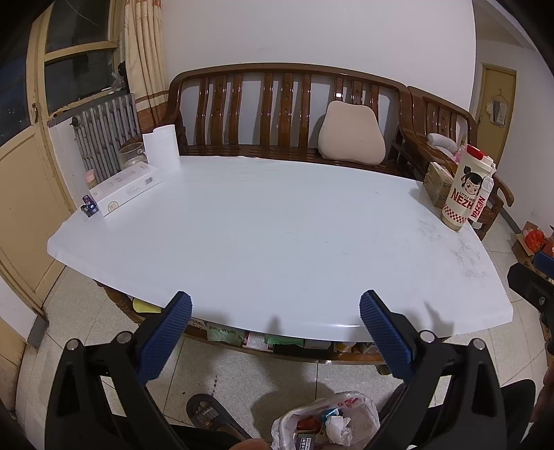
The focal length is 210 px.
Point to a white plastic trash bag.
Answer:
(325, 427)

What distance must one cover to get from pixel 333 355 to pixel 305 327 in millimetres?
359

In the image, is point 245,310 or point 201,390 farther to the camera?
point 201,390

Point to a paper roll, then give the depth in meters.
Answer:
(162,148), 0.478 meters

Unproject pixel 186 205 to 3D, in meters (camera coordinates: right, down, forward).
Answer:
(-0.183, -0.057, 0.411)

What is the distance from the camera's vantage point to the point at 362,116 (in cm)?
107.1

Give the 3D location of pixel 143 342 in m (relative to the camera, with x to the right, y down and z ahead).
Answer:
(-0.050, 0.042, 0.062)

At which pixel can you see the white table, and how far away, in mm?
(277, 235), 350 mm

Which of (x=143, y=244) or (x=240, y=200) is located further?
(x=240, y=200)

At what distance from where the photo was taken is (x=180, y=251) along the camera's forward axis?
1.039 feet

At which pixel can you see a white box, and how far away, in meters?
(124, 188), 0.403 meters

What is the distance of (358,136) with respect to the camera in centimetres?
107.3

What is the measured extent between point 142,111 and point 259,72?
810mm

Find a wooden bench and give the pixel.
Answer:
[284,114]

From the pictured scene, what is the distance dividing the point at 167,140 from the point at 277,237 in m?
0.409

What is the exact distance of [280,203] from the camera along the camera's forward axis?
41.9 centimetres

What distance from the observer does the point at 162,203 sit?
0.415m

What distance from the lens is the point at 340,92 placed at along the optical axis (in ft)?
3.661

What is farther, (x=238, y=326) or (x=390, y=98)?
(x=390, y=98)

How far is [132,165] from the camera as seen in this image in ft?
1.599

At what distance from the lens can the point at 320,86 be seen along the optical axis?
3.737ft

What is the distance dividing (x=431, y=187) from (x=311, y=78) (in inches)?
43.35
